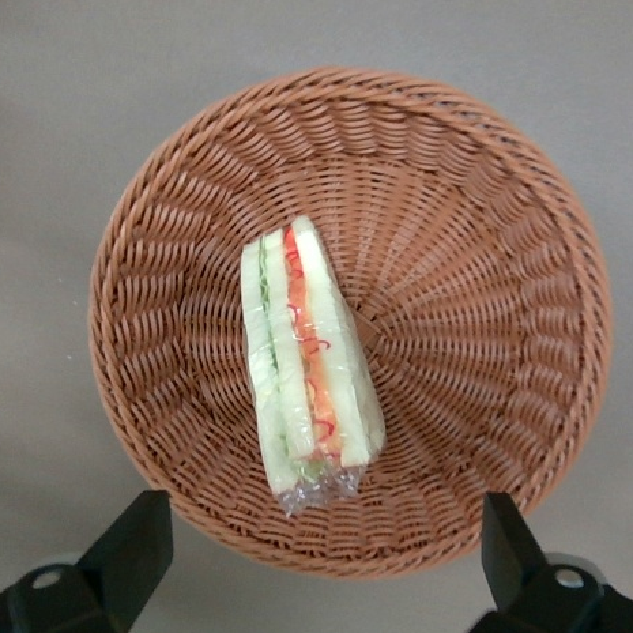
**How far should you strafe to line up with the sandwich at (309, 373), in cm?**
left 1.6

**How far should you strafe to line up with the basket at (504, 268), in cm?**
right 9.6

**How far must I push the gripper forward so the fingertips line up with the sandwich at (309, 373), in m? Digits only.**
0.091

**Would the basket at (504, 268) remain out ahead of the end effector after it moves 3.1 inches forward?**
yes

